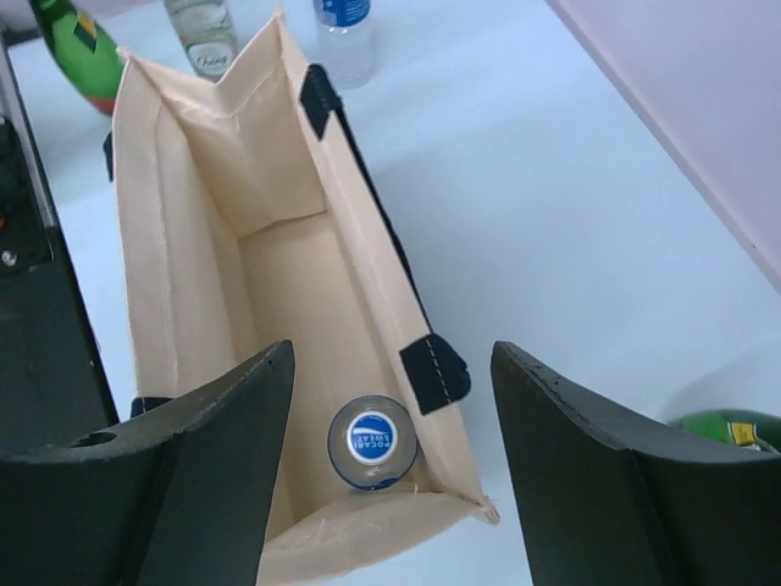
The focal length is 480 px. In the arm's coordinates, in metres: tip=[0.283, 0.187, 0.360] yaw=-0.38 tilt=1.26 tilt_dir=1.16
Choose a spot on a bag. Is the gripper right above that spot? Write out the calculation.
Bag: pixel (259, 241)
Spot straight below the gripper: (378, 411)
Error right in the image ≈ -0.128 m
Error up in the image ≈ 0.210 m
Image right, in the arm's axes = (cos(yaw), sin(yaw)) = (cos(-0.38), sin(-0.38)) = (0.929, -0.371)
Image up, in the arm's axes = (-sin(yaw), cos(yaw)) = (0.371, 0.929)
Move = error right · image right + error up · image up = -0.128 · (0.929, -0.371) + 0.210 · (0.371, 0.929) = (-0.041, 0.243) m
Target = tip + move = (0.283, 0.187) + (-0.041, 0.243) = (0.242, 0.430) m
Length of the move = √((-0.041)² + 0.243²) = 0.246 m
Lined up (within 0.02 m)? 0.246 ≥ 0.02, so no
